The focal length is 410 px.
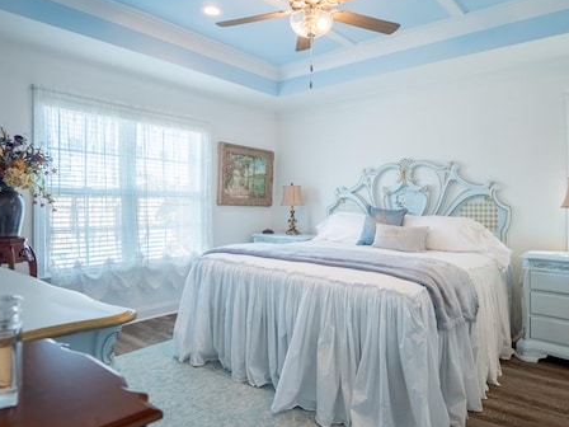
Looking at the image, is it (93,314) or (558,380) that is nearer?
(93,314)

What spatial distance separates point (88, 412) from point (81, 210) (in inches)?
136

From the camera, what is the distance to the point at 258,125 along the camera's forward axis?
17.4ft

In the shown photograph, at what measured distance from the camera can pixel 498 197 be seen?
3638 millimetres

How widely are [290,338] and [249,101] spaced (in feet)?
10.6

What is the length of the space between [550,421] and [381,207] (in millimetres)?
2543

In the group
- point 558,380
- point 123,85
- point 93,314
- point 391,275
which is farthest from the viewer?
point 123,85

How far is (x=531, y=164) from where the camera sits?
347cm

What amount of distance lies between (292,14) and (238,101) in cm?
250

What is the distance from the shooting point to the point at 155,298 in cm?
431

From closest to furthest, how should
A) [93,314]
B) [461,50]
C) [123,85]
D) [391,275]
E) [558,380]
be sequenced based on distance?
[93,314] < [391,275] < [558,380] < [461,50] < [123,85]

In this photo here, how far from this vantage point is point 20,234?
3368 millimetres

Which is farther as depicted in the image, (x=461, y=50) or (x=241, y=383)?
(x=461, y=50)

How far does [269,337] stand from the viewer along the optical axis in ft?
8.58

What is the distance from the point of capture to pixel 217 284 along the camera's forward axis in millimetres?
2962

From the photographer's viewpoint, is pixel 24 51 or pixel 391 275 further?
pixel 24 51

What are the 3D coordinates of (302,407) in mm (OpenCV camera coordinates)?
(110, 1112, 2359)

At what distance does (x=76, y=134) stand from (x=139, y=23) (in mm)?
1104

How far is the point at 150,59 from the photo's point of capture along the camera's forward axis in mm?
3570

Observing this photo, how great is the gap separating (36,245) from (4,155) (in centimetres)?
89

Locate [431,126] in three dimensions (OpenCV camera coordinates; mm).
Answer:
(1507, -892, 4083)

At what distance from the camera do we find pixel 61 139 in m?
3.58

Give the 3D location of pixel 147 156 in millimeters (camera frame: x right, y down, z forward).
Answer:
(-1365, -571, 4159)
